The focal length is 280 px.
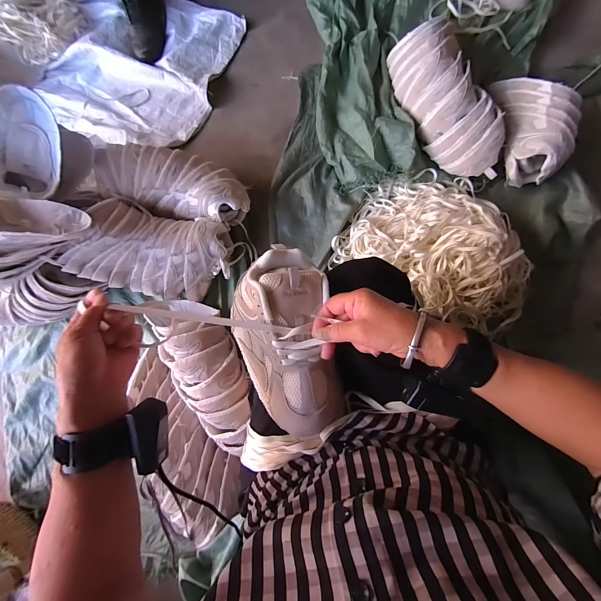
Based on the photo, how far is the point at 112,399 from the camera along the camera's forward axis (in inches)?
11.53

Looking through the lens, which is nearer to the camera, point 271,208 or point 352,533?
point 352,533

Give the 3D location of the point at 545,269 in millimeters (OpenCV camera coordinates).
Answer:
(690, -87, 783)

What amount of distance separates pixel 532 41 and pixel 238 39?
894 millimetres

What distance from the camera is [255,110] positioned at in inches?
35.67

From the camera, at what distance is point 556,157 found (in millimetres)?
653

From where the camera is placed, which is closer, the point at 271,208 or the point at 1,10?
the point at 271,208

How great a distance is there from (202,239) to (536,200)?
0.895m

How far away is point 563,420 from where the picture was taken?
23.9cm

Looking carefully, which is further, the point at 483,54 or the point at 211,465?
the point at 483,54

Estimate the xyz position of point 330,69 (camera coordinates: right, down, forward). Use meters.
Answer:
(0.086, -0.667, 0.800)

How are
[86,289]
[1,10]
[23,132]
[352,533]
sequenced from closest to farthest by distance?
[352,533]
[23,132]
[86,289]
[1,10]

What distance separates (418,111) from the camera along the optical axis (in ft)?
2.371

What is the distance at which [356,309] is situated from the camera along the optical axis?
1.000 ft

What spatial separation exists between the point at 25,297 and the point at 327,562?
3.147ft

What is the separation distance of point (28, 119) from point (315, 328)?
78.5 cm

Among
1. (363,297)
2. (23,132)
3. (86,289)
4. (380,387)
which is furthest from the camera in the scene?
(86,289)

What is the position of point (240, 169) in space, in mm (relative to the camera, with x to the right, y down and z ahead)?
(-192, -421, 894)

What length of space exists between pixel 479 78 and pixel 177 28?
99.7 centimetres

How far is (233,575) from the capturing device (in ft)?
0.692

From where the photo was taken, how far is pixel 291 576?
0.673 ft

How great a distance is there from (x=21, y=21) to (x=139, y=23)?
0.395m

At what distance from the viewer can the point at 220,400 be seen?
0.628 meters
